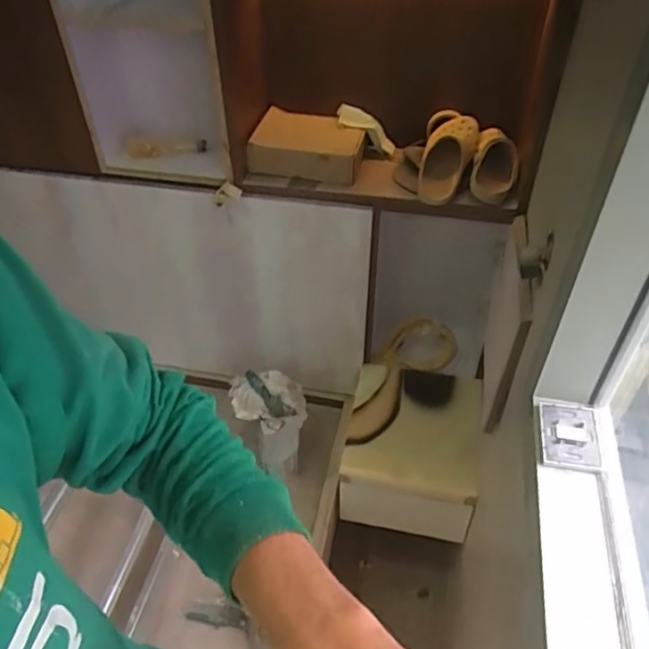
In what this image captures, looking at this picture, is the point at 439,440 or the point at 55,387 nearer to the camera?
the point at 55,387

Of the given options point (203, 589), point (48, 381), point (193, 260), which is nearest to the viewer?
point (48, 381)

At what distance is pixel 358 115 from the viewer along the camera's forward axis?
1.498m

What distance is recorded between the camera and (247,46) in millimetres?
1391

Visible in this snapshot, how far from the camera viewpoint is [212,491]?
1.149 ft

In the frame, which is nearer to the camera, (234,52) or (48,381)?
(48,381)

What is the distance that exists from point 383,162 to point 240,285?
538 mm

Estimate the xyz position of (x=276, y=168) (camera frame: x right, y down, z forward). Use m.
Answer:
(-0.121, -0.397, 1.461)

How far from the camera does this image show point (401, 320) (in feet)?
6.131

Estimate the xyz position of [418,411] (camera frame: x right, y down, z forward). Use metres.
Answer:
(0.271, 0.250, 1.658)

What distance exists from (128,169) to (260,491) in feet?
4.395

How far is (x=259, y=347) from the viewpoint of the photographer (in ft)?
5.962

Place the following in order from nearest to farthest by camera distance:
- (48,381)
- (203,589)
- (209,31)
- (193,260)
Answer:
(48,381) < (209,31) < (203,589) < (193,260)

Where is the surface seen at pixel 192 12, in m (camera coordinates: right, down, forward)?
(-0.280, -0.662, 1.220)

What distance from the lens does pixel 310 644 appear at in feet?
0.900

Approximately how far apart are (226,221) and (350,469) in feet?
2.438

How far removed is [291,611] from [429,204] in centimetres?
122.1

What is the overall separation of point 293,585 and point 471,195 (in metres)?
1.223

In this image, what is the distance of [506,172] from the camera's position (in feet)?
4.505

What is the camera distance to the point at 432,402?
1.672 metres

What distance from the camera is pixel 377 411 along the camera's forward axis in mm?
1695

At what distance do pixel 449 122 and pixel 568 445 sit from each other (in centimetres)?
89.8

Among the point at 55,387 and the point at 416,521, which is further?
the point at 416,521
